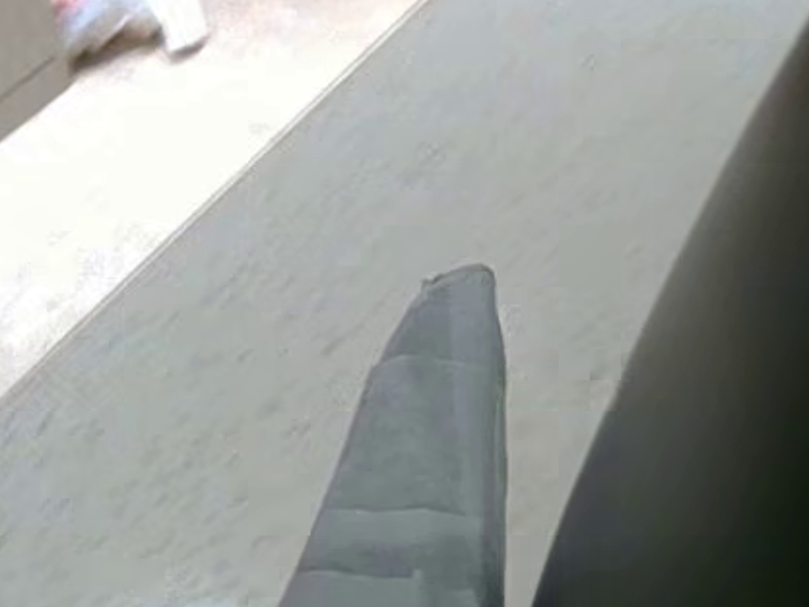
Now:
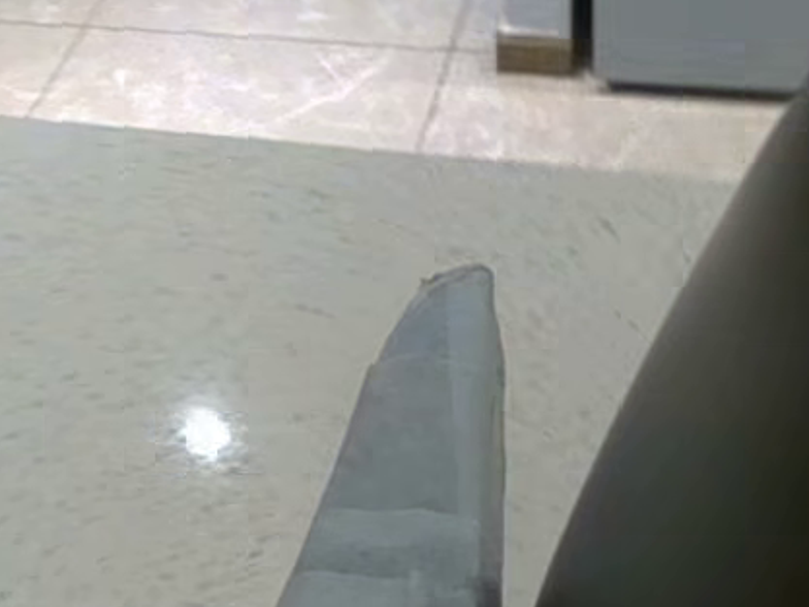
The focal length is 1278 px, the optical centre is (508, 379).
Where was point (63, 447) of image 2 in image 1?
[681, 238]
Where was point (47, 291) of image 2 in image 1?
[670, 101]
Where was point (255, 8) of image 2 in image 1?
out of view
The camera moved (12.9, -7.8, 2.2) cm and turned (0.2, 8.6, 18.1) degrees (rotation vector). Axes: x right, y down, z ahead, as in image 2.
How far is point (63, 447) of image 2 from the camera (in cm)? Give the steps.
Same point in image 1: (681, 238)
Lens distortion: small
Corrected for the turn = (681, 238) rotated by (-0.2, -8.6, -18.1) degrees = (440, 227)
Parallax in x = 440 - 63 = 377 px
Pixels from centre = 440 - 508 = -68 px
Depth = (focal length × move right - pixels from centre × move ahead) / parallax = (1278 × 12.9 - (-68) × 2.2) / 377 = (16486.2 - (-149.6)) / 377 = 16635.8 / 377 = 44.1 cm
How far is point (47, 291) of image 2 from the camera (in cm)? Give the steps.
Same point in image 1: (670, 101)
Lens distortion: small
Corrected for the turn = (670, 101) rotated by (-0.2, -8.6, -18.1) degrees = (387, 100)
Parallax in x = 387 - 47 = 340 px
Pixels from centre = 387 - 508 = -121 px
Depth = (focal length × move right - pixels from centre × move ahead) / parallax = (1278 × 12.9 - (-121) × 2.2) / 340 = (16486.2 - (-266.2)) / 340 = 16752.4 / 340 = 49.3 cm
